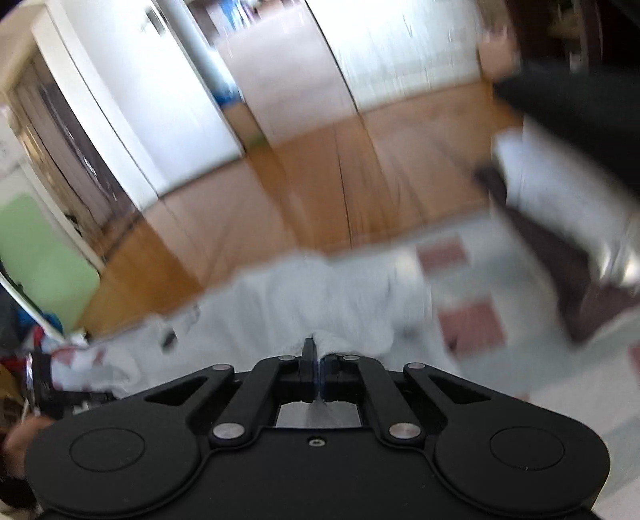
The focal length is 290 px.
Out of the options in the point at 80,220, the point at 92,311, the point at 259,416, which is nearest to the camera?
the point at 259,416

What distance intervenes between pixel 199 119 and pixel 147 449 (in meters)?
1.591

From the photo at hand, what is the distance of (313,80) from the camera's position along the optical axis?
1098 millimetres

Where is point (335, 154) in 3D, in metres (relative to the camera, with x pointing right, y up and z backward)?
(0.067, 0.382, -0.889)

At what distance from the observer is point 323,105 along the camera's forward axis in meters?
1.175

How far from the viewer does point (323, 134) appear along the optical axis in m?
1.113

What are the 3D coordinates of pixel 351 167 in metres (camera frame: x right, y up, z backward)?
(0.100, 0.296, -0.775)

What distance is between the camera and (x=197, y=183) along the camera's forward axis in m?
1.425

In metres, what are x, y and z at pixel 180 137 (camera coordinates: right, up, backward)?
(-0.722, 0.738, -1.360)

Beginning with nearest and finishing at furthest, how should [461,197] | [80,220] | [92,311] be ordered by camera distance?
[461,197] → [92,311] → [80,220]

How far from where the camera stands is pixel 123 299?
838mm

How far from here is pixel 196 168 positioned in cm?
148.1

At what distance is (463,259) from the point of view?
1.246 feet

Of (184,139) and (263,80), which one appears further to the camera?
(184,139)

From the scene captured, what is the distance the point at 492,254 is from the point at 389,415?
1.252 ft

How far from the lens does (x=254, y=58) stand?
1.027 metres

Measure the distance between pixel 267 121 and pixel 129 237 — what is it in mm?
949

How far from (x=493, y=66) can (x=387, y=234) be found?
102.6 centimetres

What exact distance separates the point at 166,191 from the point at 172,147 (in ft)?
1.002

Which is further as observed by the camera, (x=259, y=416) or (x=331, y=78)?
(x=331, y=78)

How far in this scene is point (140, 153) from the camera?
144.8 centimetres

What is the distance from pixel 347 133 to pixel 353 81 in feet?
1.117

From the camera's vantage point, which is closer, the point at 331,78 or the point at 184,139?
the point at 331,78
